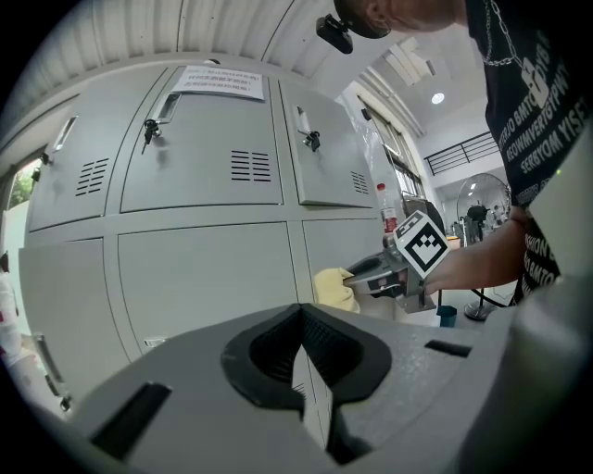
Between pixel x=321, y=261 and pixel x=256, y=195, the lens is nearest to pixel x=256, y=195.
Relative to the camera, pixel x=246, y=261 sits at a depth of 19.8 centimetres.
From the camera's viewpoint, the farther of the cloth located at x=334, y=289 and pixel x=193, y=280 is the cloth located at x=334, y=289.
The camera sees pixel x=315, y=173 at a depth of 27.5 centimetres.
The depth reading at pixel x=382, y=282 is 19.8 centimetres.
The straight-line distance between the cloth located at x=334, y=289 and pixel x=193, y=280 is 21.6 centimetres.
